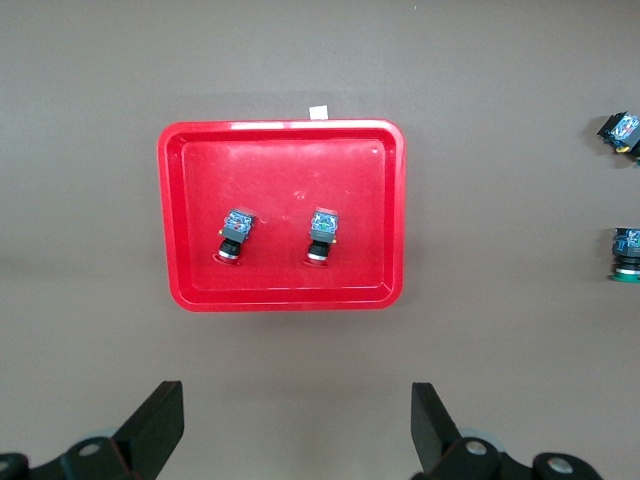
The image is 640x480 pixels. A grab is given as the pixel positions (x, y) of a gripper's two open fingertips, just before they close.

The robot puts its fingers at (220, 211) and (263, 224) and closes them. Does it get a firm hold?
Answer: Yes

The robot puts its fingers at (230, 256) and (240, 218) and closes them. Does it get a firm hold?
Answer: No

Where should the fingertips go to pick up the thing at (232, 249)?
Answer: [[216, 230], [253, 244]]

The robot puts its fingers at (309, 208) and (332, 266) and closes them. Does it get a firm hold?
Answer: Yes

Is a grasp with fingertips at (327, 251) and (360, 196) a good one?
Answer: No

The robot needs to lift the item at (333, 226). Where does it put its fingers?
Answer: [[302, 237], [341, 242]]

